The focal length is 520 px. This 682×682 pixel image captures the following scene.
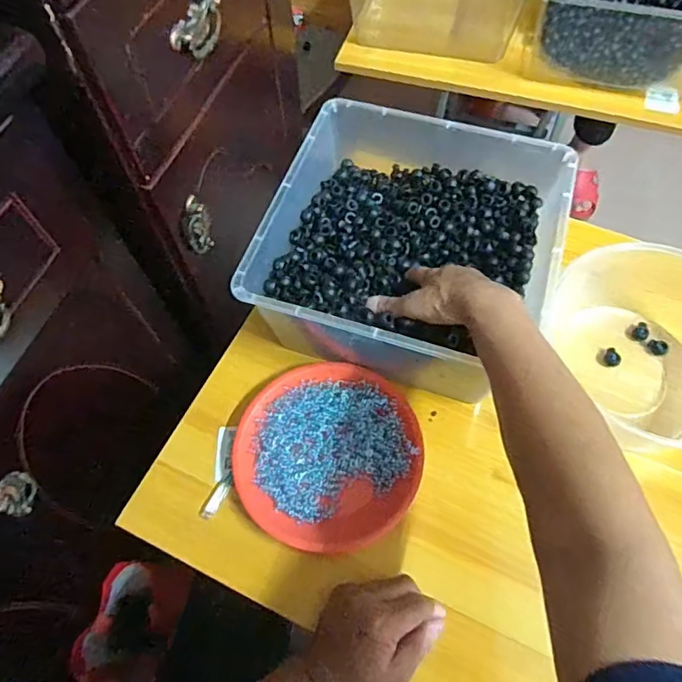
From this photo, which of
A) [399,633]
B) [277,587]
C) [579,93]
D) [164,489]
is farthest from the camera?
[579,93]

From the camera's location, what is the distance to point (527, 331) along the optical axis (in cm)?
41.6

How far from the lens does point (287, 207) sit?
1.903ft

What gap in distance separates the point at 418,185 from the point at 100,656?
2.594 ft

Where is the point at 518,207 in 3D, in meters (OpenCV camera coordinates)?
(0.215, -0.161, 0.622)

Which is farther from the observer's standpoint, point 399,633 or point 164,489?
point 164,489

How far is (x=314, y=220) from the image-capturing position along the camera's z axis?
62.1 centimetres

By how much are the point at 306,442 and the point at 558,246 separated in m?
0.329

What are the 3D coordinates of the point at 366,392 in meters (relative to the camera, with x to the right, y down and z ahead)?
(0.029, 0.058, 0.575)

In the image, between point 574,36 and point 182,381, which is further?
point 574,36

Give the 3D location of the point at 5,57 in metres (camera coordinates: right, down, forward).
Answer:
(-0.225, -0.190, 0.348)

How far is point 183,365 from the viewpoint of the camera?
2.471 feet

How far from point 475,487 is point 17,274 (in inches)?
18.92

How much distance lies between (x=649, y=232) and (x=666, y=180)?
0.153m

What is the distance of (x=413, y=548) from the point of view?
0.535 m

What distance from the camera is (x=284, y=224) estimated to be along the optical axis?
0.583 meters

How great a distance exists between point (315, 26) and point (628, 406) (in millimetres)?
1666

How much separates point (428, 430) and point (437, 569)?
142 mm

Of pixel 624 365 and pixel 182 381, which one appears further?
pixel 182 381

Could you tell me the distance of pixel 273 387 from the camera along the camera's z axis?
581 millimetres

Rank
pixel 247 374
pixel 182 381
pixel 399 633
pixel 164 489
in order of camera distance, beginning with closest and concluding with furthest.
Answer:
pixel 399 633 < pixel 164 489 < pixel 247 374 < pixel 182 381

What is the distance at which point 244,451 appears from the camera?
55.3 cm

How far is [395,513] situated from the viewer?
52.2 cm
